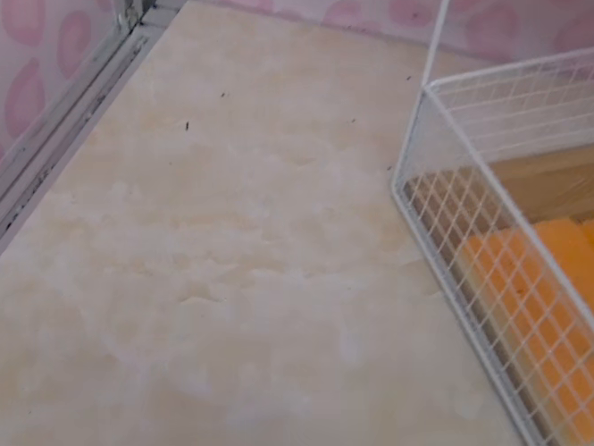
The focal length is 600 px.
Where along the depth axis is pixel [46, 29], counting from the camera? I'd say 49.7 centimeters.
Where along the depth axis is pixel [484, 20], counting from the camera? I'd say 54.9 centimeters.
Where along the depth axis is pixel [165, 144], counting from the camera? I'd say 44.1 centimeters.
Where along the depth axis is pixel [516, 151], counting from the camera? I'd say 45.5 centimeters.
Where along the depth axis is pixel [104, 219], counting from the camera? I'd say 38.9 centimeters.
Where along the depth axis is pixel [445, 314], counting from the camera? I'd say 36.6 centimeters.
